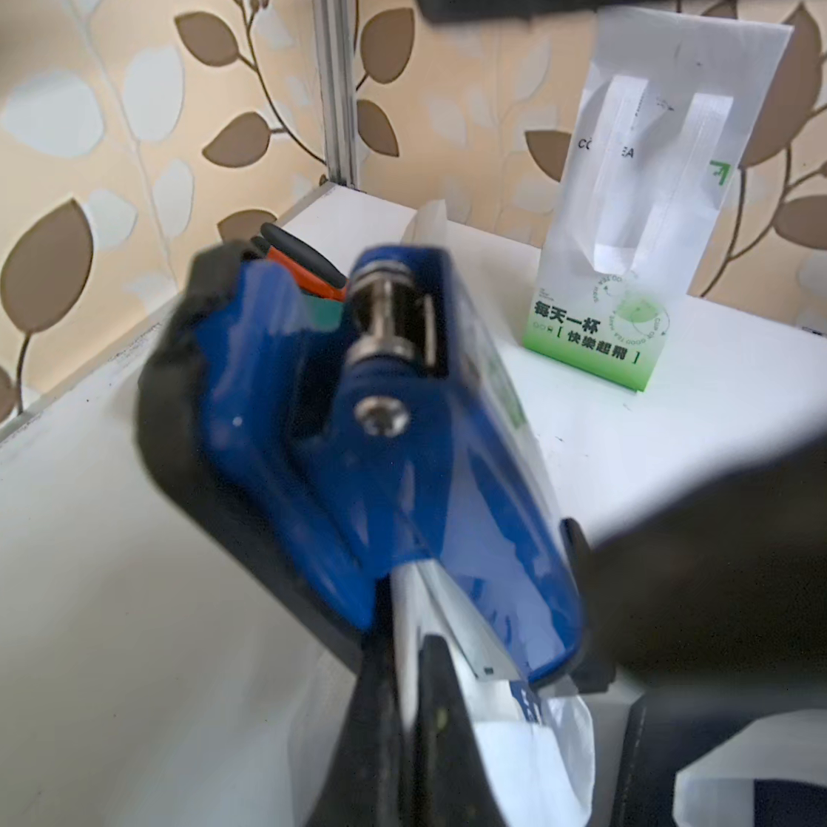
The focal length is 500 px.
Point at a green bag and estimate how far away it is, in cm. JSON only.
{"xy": [646, 194], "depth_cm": 37.3}
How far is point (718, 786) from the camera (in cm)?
18.4
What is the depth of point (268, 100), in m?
0.601
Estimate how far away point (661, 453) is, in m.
0.420
